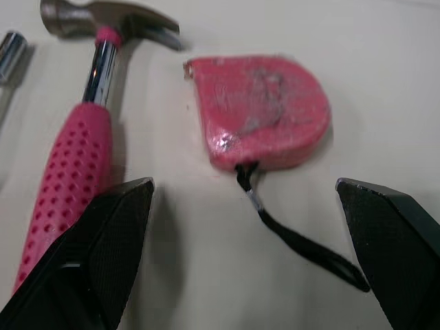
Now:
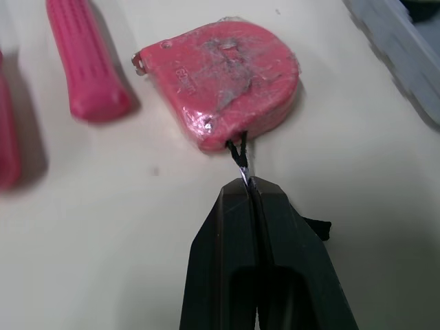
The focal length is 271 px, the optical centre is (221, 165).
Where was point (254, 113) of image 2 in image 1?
moved
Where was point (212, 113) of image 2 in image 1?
moved
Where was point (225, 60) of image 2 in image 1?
moved
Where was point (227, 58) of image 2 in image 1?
moved
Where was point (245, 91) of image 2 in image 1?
moved
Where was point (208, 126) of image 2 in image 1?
moved
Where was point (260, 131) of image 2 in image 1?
moved
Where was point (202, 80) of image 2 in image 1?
moved
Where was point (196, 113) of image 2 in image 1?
moved
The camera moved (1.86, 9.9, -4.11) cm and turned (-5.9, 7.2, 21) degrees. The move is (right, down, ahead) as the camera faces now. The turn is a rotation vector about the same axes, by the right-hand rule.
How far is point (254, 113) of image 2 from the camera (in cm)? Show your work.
Same point in image 1: it moved, so can't triangulate
Estimated depth ~ 10.0 cm
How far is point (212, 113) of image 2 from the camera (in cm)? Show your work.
Same point in image 1: it moved, so can't triangulate
Estimated depth ~ 10.1 cm
